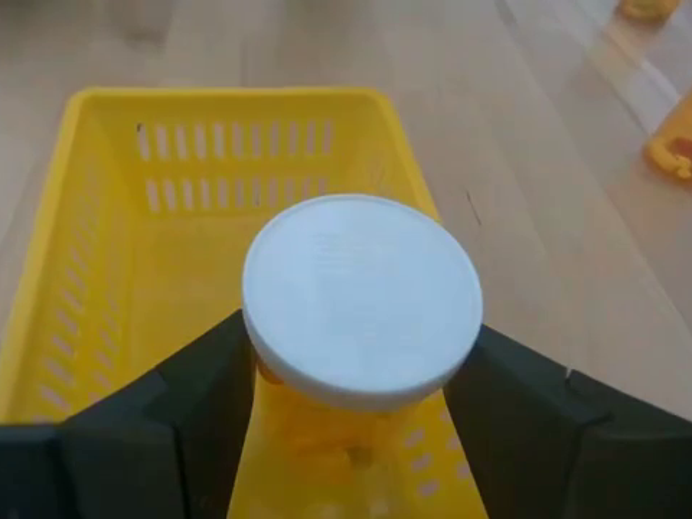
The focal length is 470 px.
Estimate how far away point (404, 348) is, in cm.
7.7
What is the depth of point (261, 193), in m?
0.194
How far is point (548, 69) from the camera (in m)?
0.301
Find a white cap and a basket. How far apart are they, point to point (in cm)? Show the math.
White cap: at (362, 297), depth: about 8.3 cm
Basket: at (183, 163), depth: about 17.9 cm
Difference across the image: about 7.1 cm
Depth difference = 17.9 - 8.3 = 9.6 cm
Total distance = sqrt(difference across the image^2 + depth difference^2) = sqrt(7.1^2 + 9.6^2) = 11.9 cm
